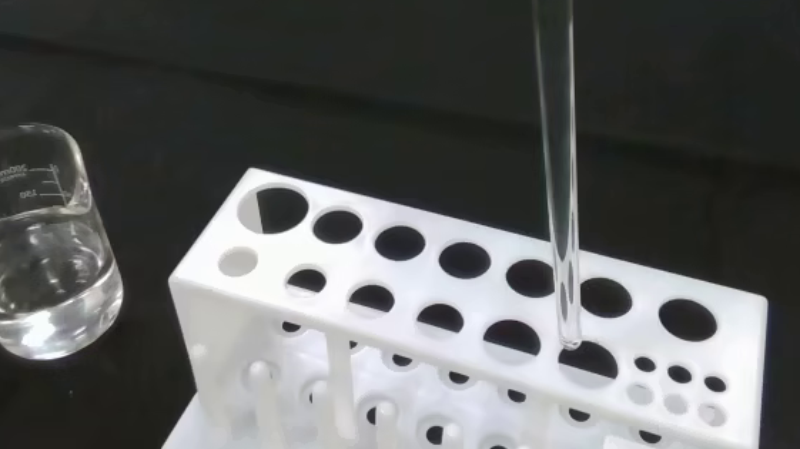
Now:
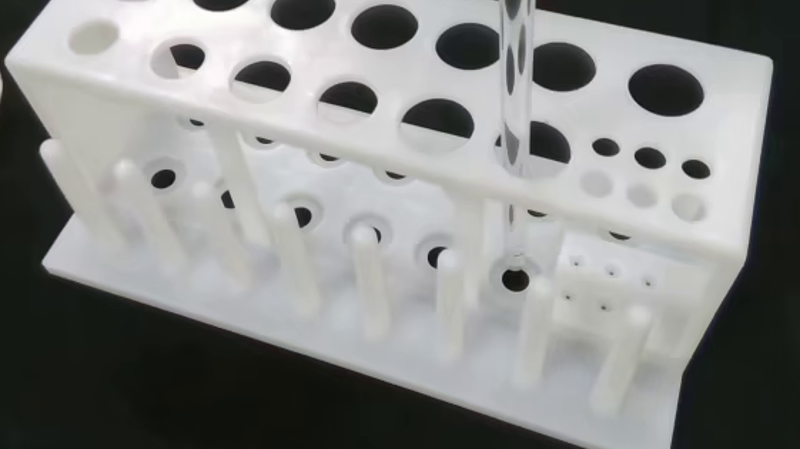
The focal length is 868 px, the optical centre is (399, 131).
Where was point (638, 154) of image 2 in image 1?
[670, 371]
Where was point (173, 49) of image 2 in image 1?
[299, 273]
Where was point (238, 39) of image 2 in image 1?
[352, 266]
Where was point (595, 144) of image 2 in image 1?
[636, 361]
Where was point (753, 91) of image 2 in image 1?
[754, 323]
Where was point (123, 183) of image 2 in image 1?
[256, 382]
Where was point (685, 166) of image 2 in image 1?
[707, 381]
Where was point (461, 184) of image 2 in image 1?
[533, 391]
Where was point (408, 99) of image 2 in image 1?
[487, 319]
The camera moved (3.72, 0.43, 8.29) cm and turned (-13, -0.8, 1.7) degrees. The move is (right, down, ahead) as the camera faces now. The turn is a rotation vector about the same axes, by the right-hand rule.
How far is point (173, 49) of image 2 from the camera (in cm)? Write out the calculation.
Same point in image 1: (299, 273)
Lens distortion: small
Without the rotation = (299, 273) rotated by (13, 0.8, -1.7) degrees = (314, 77)
Disparity in x = 314 - 173 = 141 px
Pixels from centre = 314 - 399 = -85 px
Depth = (focal length * move right - pixels from centre * move ahead) / disparity = (868 * 3.72 - (-85) * 8.29) / 141 = (3228.96 - (-704.65)) / 141 = 3933.61 / 141 = 27.9 cm
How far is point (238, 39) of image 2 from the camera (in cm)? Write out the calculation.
Same point in image 1: (352, 266)
Lens distortion: small
Without the rotation = (352, 266) rotated by (13, 0.8, -1.7) degrees = (366, 69)
Disparity in x = 366 - 238 = 128 px
Pixels from centre = 366 - 399 = -33 px
Depth = (focal length * move right - pixels from centre * move ahead) / disparity = (868 * 3.72 - (-33) * 8.29) / 128 = (3228.96 - (-273.57)) / 128 = 3502.53 / 128 = 27.4 cm
